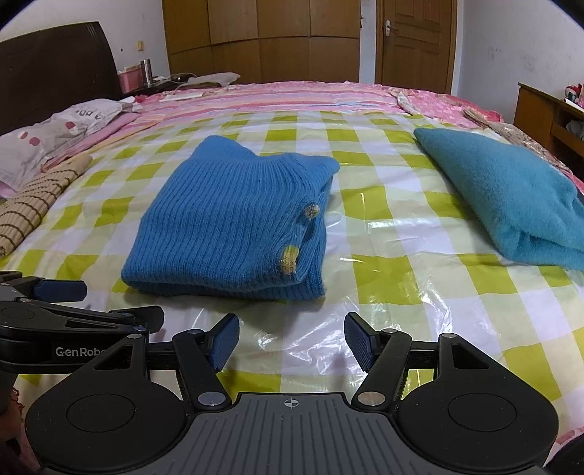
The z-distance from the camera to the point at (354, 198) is 30.7 centimeters.
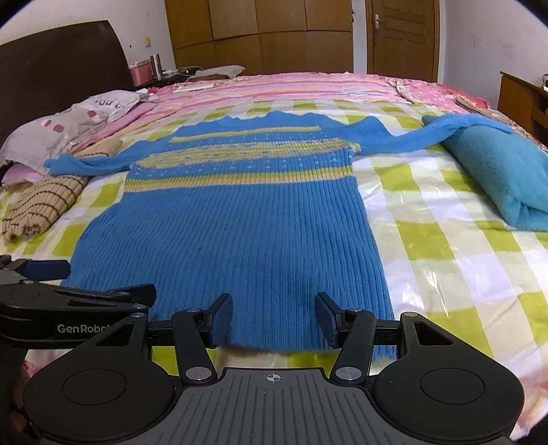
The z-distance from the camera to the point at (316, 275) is 20.5 centimeters.
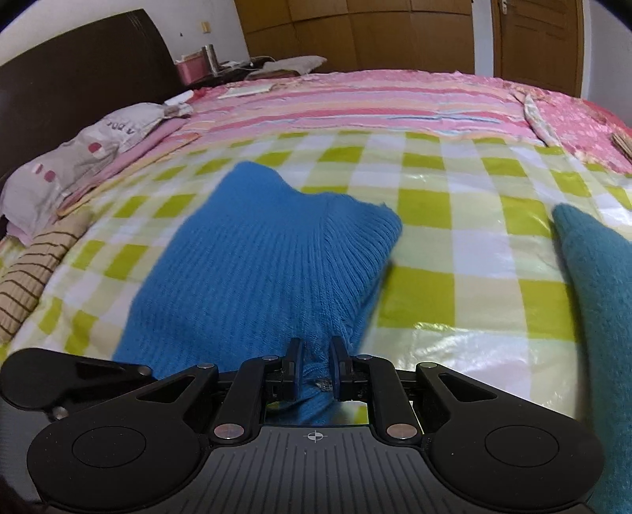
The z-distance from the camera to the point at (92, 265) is 33.3 centimeters.
